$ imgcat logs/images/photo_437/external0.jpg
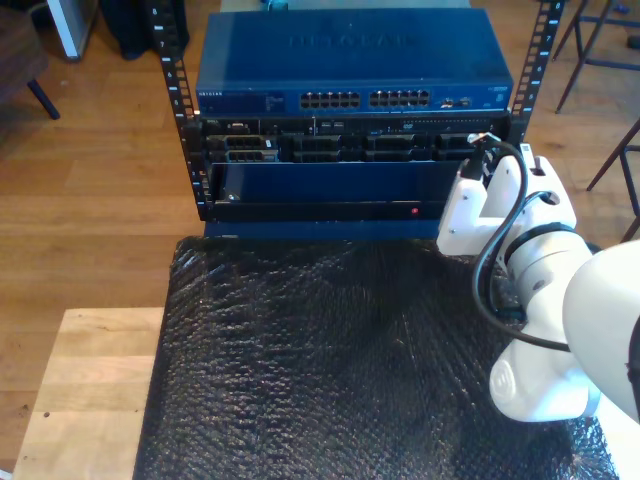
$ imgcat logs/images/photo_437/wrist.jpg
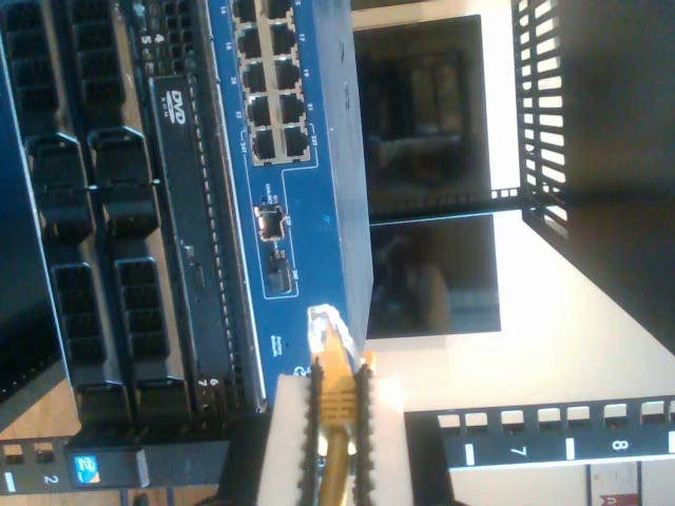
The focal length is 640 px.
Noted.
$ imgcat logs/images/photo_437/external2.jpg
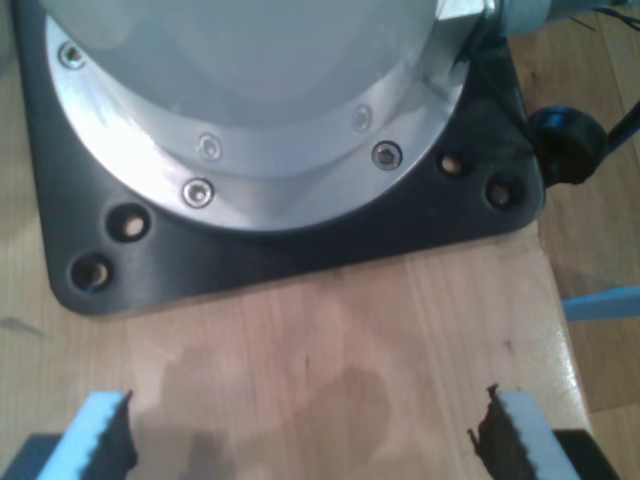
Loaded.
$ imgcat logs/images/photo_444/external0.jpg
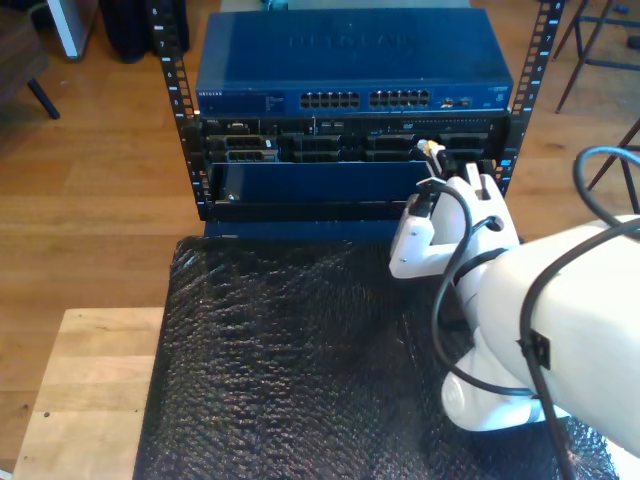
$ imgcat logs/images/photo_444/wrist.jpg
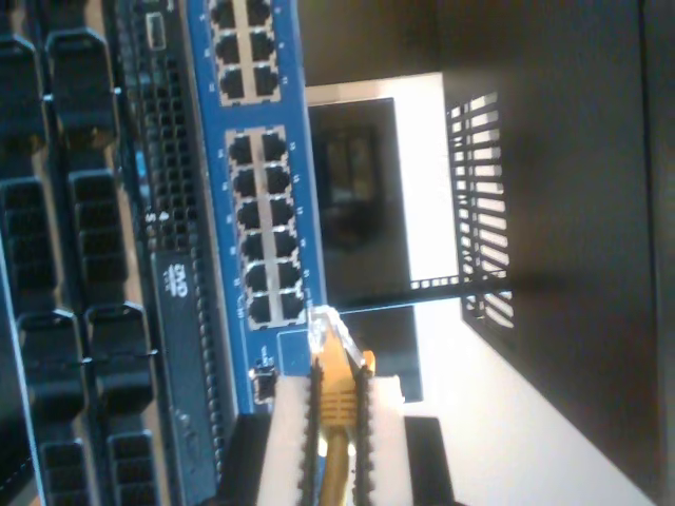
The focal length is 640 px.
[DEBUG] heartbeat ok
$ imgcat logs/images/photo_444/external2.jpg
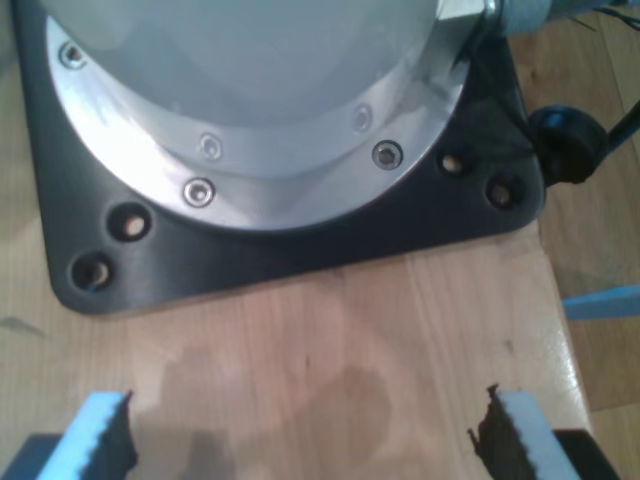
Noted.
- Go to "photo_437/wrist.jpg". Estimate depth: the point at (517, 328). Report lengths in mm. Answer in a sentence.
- The camera is 2946mm from the point at (517, 328).
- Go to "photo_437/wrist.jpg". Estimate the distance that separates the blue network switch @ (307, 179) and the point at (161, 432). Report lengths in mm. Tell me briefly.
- Close to 131mm.
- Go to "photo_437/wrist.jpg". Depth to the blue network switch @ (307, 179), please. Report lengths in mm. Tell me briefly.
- Approximately 278mm.
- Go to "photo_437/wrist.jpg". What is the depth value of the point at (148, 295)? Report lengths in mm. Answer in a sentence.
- The point at (148, 295) sits about 278mm away.
